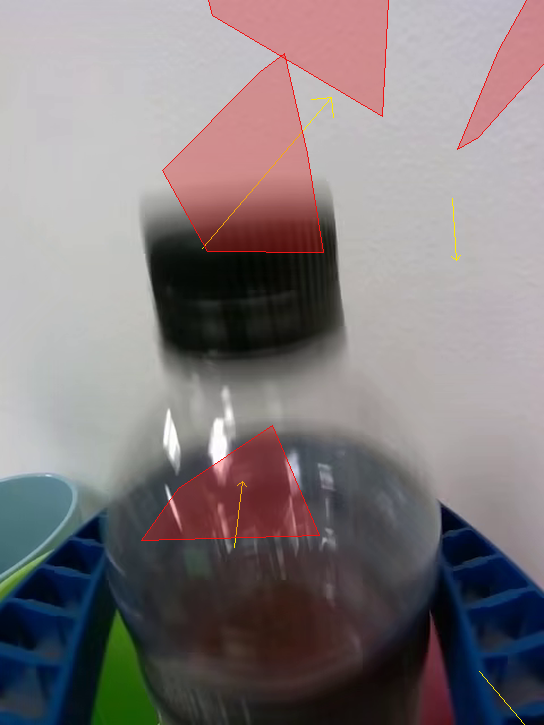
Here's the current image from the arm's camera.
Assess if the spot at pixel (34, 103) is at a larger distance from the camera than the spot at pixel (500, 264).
Yep
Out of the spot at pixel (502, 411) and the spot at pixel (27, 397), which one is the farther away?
The spot at pixel (27, 397)
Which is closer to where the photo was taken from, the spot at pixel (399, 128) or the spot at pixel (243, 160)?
The spot at pixel (399, 128)
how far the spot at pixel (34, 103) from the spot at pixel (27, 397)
Approximately 25.1 centimeters
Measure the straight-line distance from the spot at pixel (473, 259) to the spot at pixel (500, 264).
Approximately 1.0 centimeters
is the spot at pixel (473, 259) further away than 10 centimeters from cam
Yep
